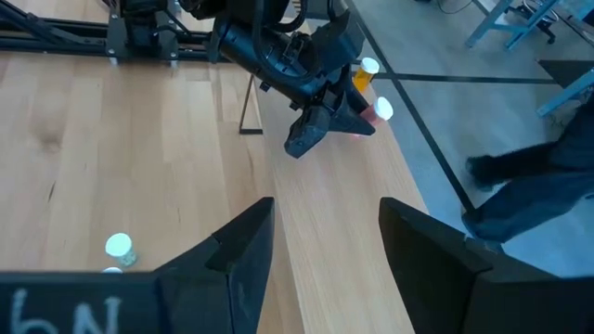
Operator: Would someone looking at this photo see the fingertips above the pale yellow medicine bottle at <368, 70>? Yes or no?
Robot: No
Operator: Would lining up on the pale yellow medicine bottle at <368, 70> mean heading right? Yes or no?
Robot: Yes
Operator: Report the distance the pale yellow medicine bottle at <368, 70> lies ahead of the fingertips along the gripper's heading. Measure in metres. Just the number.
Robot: 0.352
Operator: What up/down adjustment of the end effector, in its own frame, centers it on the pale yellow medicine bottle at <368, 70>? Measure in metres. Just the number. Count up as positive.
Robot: 0.034
